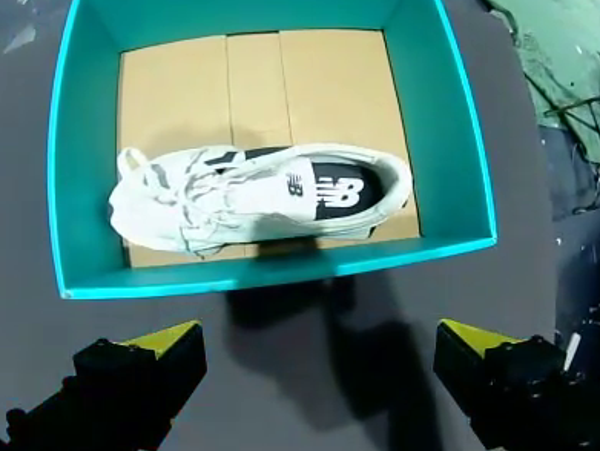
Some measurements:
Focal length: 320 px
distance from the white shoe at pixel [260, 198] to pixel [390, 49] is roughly 276 millimeters
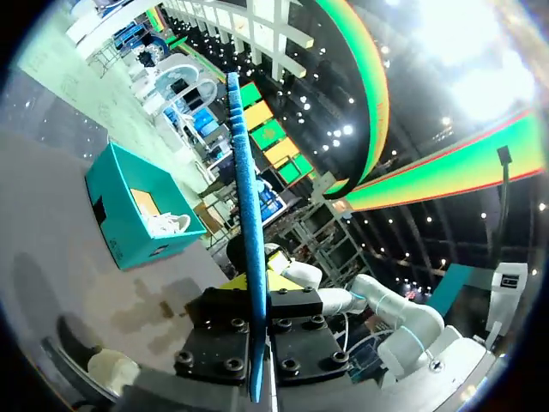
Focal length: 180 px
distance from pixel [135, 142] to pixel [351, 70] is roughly 5101 millimeters
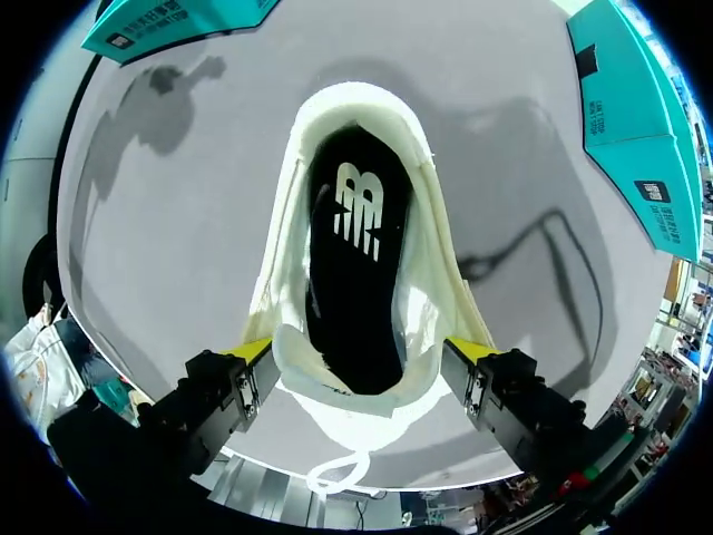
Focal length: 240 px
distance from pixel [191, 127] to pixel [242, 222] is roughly 129 millimeters
